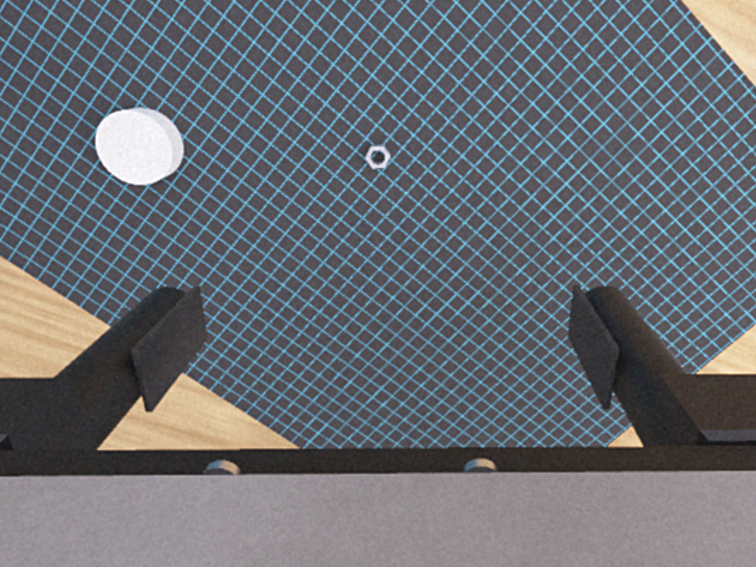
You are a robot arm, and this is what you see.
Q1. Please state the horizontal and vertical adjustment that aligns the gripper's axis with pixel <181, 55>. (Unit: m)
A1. left 0.129m; up 0.060m

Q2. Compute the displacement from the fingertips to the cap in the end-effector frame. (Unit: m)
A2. left 0.154m; up 0.011m; forward 0.174m

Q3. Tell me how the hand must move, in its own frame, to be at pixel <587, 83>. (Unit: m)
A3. right 0.105m; up 0.044m; forward 0.192m

